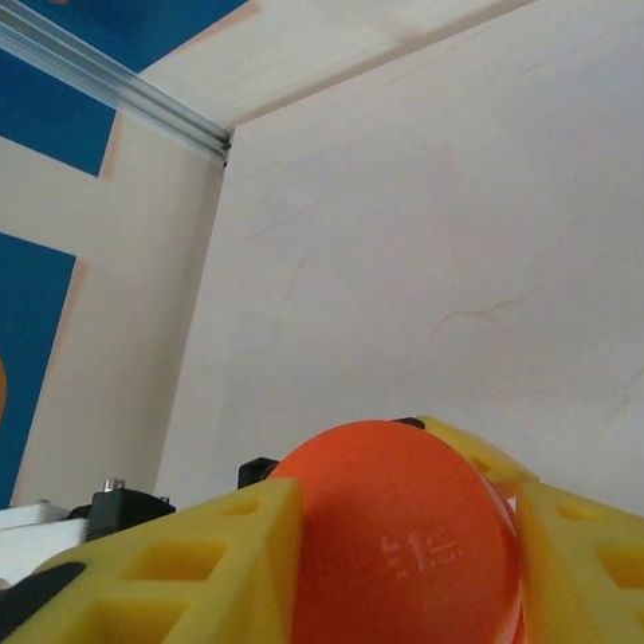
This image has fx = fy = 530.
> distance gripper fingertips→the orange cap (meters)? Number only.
0.013
